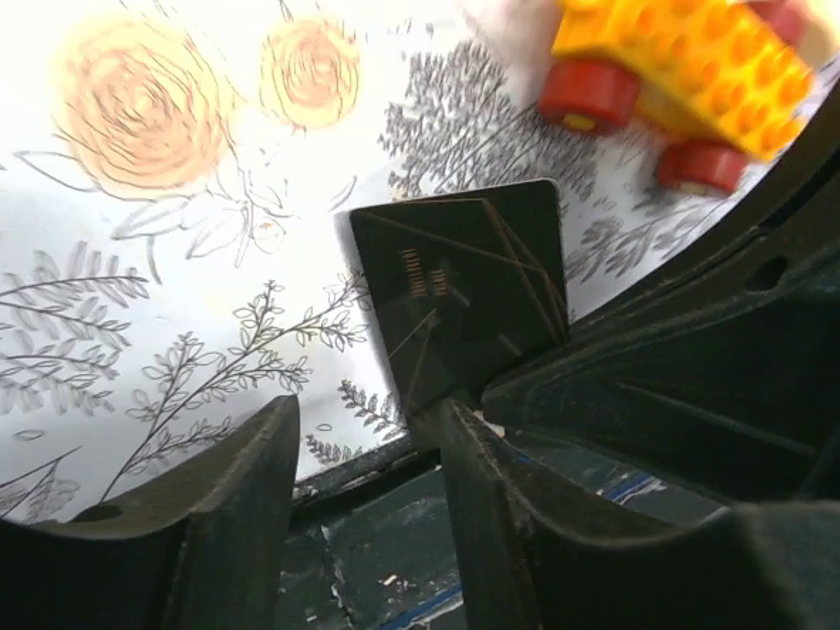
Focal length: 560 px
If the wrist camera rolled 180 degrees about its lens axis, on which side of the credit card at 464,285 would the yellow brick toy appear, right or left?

left

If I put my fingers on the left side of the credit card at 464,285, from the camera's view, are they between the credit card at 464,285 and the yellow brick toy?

no

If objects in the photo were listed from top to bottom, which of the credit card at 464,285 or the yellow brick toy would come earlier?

the yellow brick toy

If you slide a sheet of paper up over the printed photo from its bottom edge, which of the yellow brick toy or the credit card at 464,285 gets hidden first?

the credit card

